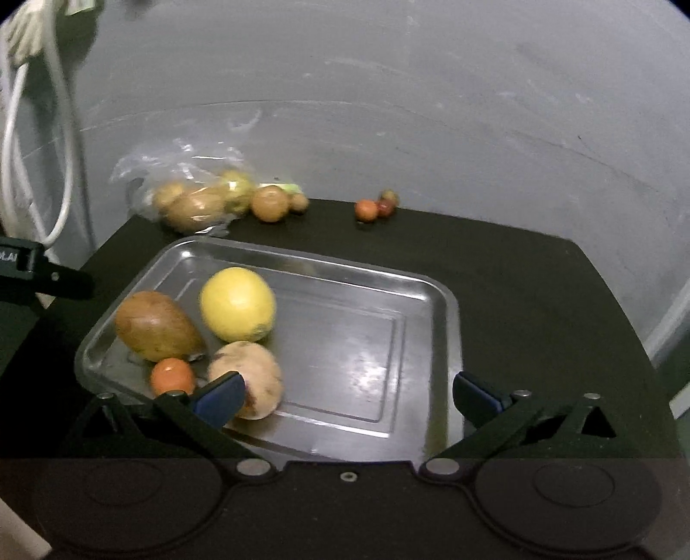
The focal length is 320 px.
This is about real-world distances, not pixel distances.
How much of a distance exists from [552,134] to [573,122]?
0.043 m

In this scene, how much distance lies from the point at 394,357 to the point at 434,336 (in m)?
0.042

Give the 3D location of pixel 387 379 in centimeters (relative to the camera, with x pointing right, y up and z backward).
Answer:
(2.8, -6.0, -24.1)

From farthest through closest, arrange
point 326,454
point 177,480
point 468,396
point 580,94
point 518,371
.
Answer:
point 580,94, point 518,371, point 326,454, point 468,396, point 177,480

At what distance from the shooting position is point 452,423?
20.1cm

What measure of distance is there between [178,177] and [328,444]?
36.6cm

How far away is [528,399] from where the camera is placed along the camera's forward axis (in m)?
0.086

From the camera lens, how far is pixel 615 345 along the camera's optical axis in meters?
0.282

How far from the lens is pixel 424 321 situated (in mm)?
286

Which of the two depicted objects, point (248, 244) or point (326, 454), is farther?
point (248, 244)

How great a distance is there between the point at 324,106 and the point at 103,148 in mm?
386

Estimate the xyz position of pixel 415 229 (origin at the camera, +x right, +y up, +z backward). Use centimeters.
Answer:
(8.3, 9.2, -40.8)

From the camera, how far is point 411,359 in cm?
25.5

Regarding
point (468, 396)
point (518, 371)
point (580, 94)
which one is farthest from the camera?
point (580, 94)

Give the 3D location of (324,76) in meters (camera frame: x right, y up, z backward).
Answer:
(-0.032, 0.278, -0.331)

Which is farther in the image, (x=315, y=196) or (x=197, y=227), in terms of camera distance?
(x=315, y=196)

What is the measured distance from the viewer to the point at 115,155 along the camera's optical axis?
395 mm

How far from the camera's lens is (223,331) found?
0.742ft

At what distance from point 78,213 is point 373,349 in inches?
25.46

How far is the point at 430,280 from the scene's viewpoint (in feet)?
1.009

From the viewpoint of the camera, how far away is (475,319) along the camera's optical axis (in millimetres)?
298

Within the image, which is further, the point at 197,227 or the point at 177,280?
the point at 197,227

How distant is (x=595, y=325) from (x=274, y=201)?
414mm
